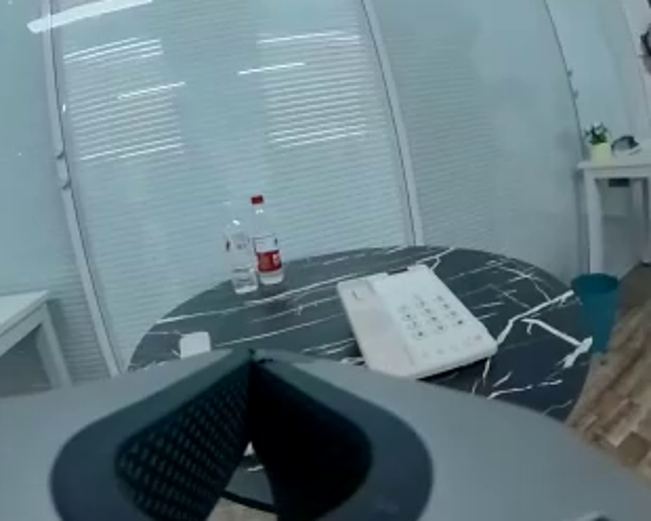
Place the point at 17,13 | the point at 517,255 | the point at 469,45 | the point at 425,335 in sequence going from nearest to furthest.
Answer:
the point at 425,335
the point at 17,13
the point at 469,45
the point at 517,255

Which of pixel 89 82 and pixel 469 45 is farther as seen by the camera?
pixel 469 45

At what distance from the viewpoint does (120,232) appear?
2.697 feet

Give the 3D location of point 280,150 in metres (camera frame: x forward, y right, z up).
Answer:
(0.916, -0.131, 0.334)

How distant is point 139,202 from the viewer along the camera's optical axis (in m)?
0.820

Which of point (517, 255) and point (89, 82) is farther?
point (517, 255)

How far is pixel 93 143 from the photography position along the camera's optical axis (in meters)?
0.727

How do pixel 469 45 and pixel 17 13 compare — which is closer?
pixel 17 13

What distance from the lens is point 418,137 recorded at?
3.391 ft

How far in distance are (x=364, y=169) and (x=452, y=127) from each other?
0.382 m

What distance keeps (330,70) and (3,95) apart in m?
1.087

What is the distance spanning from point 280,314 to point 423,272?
0.902 feet

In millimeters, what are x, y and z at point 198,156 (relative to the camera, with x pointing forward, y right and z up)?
(843, -371, 303)

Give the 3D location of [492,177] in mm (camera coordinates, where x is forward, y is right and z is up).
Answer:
(1171, 654, 293)

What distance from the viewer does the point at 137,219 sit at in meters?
0.830

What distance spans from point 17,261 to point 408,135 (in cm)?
136.0

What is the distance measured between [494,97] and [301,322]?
1.146 m

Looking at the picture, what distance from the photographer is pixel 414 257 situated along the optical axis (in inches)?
32.54

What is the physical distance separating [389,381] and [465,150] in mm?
1206

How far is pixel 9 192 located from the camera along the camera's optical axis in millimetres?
654

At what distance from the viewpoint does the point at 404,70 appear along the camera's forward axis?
0.966 meters

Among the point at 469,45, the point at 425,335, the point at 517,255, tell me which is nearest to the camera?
the point at 425,335

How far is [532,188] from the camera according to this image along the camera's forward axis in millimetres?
1254
